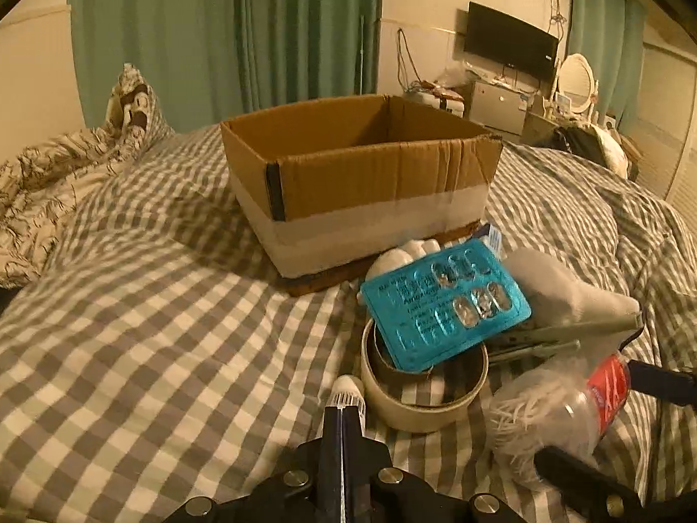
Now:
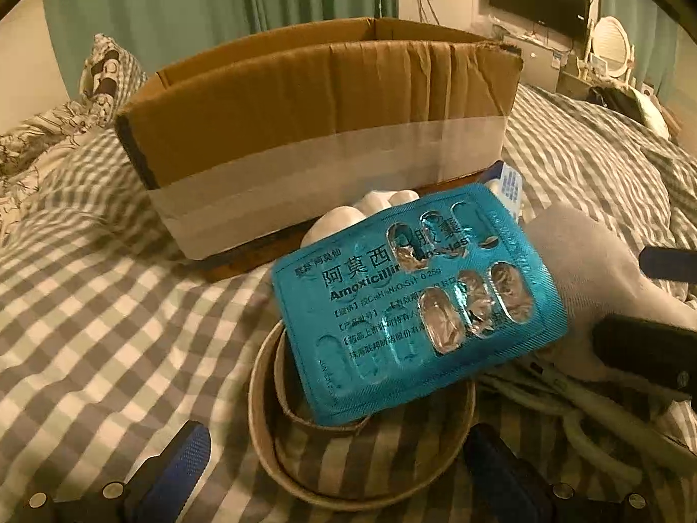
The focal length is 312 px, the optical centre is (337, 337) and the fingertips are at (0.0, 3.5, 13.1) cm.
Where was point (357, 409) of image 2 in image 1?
[427, 362]
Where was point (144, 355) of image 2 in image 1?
[266, 343]
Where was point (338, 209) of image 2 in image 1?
[394, 251]
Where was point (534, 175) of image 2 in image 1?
[506, 227]
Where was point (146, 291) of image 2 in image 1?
[257, 297]
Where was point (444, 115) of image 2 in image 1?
[453, 187]
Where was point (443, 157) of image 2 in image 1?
[450, 215]
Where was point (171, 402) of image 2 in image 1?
[287, 376]
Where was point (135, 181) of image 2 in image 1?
[197, 214]
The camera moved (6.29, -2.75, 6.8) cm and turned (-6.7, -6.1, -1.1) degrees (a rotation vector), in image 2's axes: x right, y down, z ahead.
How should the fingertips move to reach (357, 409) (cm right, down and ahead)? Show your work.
In image 1: (427, 362)
Lens distortion: small
Without the rotation = (427, 362) rotated by (6.7, 6.1, 1.1) degrees = (464, 328)
Disparity in x = 464 - 357 = 107 px
Pixels from centre = 464 - 337 = 127 px
Depth = (focal length * move right - pixels from centre * move ahead) / disparity = (312 * 6.29 - 127 * 6.8) / 107 = (1962.48 - 863.6) / 107 = 1098.88 / 107 = 10.3 cm
Right of the camera = (x - centre x) * depth / focal length = (357 - 337) * 10.3 / 312 = 0.7 cm
Down from the camera = (y - centre y) * depth / focal length = (409 - 337) * 10.3 / 312 = 2.4 cm
Offset = (right, down, depth) - fingertips = (0.7, 2.4, 10.3) - (0.0, 3.5, 13.1) = (0.7, -1.1, -2.8) cm
Between the fingers? maybe
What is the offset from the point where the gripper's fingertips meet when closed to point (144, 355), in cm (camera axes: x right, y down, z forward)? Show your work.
In image 1: (266, 343)
Lens distortion: too large to triangulate
Estimated depth: about 11.8 cm
Right of the camera: about -8.5 cm
Down from the camera: about 0.8 cm
Offset = (right, down, depth) - fingertips = (-8.5, 0.8, 11.8) - (0.0, 3.5, 13.1) = (-8.5, -2.7, -1.3) cm
Between the fingers? no
